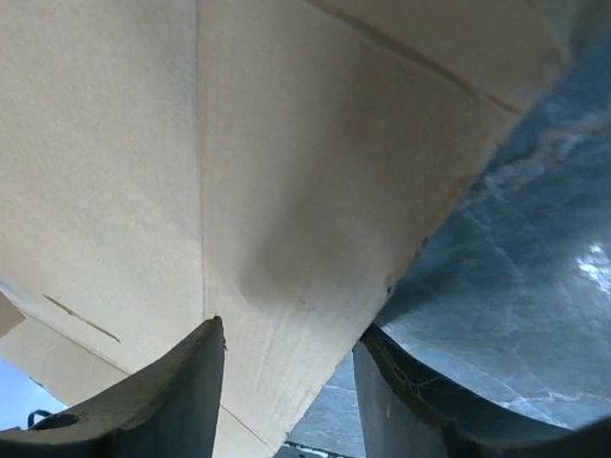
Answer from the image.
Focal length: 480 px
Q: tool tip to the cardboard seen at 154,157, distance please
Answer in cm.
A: 6.4 centimetres
